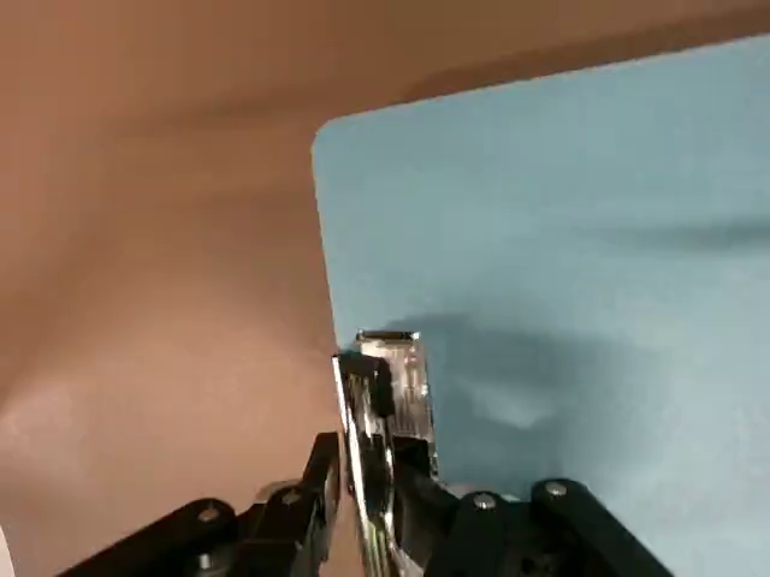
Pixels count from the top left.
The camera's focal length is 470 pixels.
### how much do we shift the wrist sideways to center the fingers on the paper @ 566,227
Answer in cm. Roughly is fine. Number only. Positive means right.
6

